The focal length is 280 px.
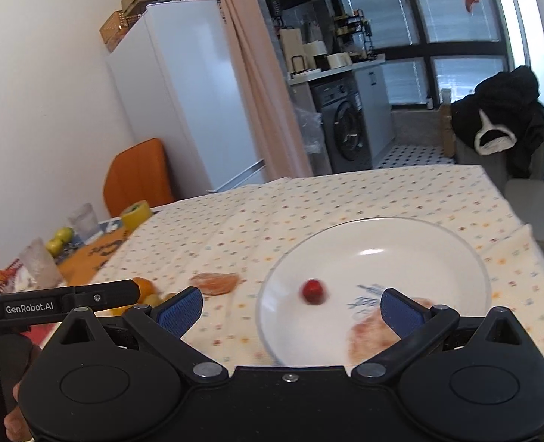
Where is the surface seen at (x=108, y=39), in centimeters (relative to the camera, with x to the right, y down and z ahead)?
(-87.2, -93.4, 102.8)

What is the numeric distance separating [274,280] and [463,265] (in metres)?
0.185

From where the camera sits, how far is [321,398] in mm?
48

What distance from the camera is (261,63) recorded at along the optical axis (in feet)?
3.815

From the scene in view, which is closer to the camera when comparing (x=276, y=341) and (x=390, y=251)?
(x=276, y=341)

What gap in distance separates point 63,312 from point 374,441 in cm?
18.8

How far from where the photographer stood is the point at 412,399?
0.042 m

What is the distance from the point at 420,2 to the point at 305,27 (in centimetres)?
115.0

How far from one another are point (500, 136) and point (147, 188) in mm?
1516

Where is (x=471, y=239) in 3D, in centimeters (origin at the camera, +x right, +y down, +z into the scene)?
(23.3, 2.1, 26.5)

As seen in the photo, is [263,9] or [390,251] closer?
[390,251]

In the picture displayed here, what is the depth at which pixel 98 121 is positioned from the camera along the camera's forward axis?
118.7 centimetres

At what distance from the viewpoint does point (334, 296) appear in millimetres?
269

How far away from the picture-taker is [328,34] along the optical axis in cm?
230.0

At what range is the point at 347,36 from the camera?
2.275 metres

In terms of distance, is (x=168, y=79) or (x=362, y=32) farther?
(x=362, y=32)

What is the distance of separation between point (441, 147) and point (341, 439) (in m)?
2.782

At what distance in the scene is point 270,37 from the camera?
1.182 m

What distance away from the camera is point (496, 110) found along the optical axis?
73.3cm

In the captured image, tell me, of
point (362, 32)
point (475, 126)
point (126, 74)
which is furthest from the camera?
point (362, 32)

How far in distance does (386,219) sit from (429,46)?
259.0cm

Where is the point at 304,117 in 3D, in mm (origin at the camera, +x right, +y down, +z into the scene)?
(173, -576, 1469)

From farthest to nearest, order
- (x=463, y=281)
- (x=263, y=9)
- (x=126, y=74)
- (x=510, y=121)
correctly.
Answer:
1. (x=263, y=9)
2. (x=126, y=74)
3. (x=510, y=121)
4. (x=463, y=281)
